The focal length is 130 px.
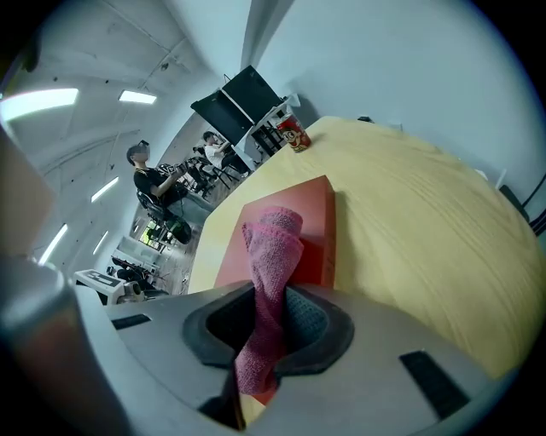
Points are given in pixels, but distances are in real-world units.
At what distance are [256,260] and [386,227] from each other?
0.13 metres

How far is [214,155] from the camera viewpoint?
2.63 metres

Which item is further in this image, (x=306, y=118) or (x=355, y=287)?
(x=306, y=118)

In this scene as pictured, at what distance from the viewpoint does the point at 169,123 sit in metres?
2.96

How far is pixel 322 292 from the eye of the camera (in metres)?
0.07

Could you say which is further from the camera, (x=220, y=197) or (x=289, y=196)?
(x=220, y=197)

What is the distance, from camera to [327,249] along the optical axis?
114mm

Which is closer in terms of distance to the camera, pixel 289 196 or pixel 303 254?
pixel 303 254

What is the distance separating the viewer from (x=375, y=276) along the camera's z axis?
0.09 metres

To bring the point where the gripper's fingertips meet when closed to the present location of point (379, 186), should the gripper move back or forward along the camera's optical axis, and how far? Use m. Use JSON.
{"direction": "forward", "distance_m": 0.025}

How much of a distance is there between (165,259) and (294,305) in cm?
591.2

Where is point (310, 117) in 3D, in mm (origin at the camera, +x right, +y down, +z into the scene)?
(504, -1220, 1391)

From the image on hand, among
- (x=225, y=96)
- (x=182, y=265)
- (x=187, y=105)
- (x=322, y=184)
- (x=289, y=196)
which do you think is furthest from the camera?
(x=187, y=105)

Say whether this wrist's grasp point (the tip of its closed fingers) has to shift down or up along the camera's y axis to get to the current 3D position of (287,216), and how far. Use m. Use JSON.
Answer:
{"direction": "up", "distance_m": 0.050}

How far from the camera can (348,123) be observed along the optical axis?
0.23 metres

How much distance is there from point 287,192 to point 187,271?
2.88 meters

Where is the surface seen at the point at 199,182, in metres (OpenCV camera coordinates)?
(-2.410, -1.018, 3.915)

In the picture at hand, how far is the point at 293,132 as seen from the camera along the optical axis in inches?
10.27

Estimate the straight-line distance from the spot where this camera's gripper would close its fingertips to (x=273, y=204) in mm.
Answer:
108

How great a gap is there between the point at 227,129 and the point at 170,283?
143.71 inches

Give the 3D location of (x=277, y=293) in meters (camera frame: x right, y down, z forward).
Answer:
(0.004, 0.058, 0.084)

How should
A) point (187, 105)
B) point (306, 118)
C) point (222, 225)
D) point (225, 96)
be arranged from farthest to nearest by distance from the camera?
point (187, 105) → point (306, 118) → point (225, 96) → point (222, 225)

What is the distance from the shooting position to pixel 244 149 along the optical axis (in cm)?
130.0

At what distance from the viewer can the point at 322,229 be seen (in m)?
0.12

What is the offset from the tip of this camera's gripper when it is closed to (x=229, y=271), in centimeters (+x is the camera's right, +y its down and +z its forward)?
(-5.6, 3.5, 7.3)

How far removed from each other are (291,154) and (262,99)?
1177 millimetres

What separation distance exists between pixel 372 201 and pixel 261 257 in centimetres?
14.1
